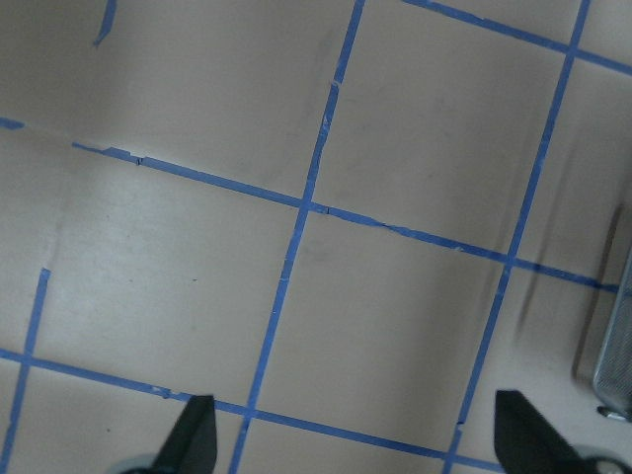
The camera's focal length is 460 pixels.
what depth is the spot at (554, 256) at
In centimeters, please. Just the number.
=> 51.6
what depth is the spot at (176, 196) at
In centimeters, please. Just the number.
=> 48.8
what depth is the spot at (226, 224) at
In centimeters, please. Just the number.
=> 49.3
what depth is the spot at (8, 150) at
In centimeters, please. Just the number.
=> 47.4
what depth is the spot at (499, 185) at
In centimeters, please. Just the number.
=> 50.5
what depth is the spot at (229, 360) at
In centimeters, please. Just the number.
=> 50.7
